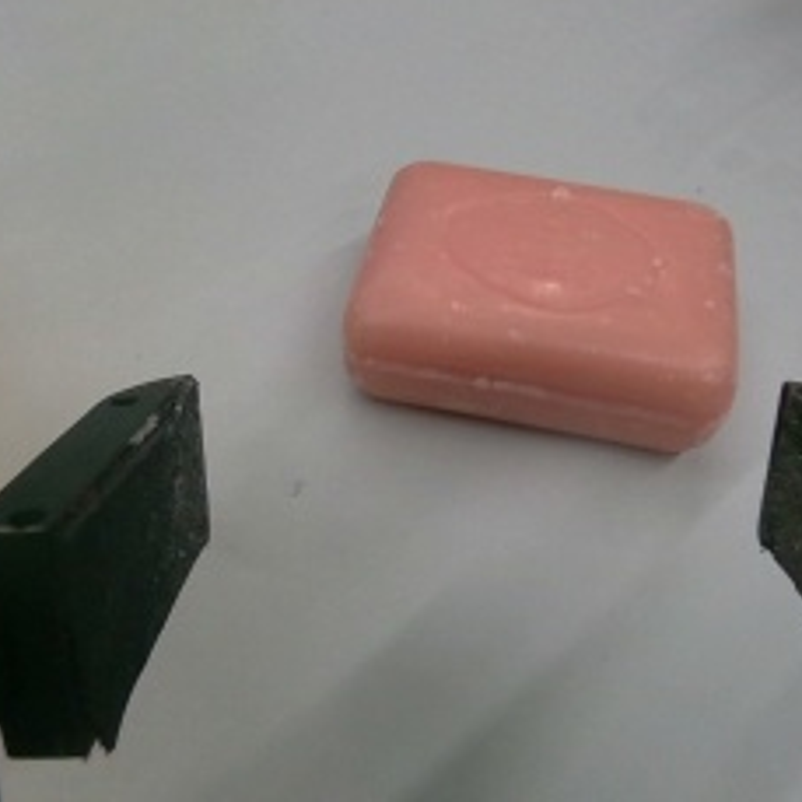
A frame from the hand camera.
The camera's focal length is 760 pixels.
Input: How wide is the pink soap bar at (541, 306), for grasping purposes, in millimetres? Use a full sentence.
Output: A grasp on the pink soap bar at (541, 306) requires a jaw opening of about 74mm.
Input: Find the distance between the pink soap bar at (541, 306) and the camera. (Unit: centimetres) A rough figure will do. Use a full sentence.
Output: Looking through the camera, the pink soap bar at (541, 306) is about 15cm away.
